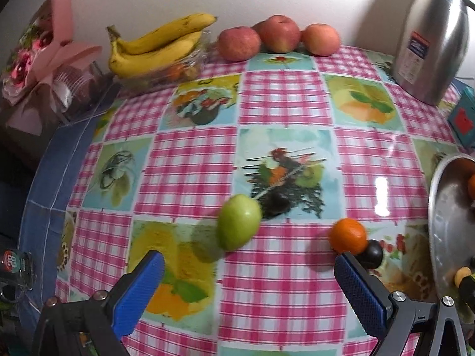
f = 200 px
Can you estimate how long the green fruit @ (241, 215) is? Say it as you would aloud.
two inches
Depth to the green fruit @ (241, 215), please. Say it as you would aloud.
seven inches
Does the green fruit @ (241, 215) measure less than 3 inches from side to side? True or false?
true
